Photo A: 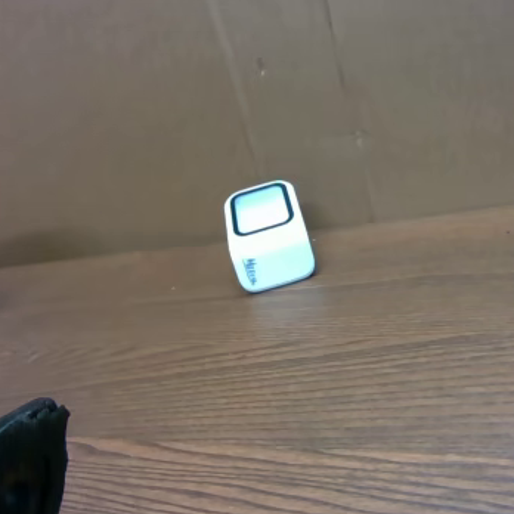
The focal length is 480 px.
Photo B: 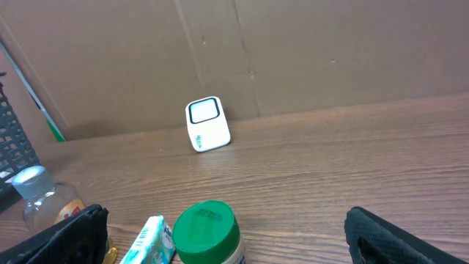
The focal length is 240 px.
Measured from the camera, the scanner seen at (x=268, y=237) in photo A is 53.4 cm away.
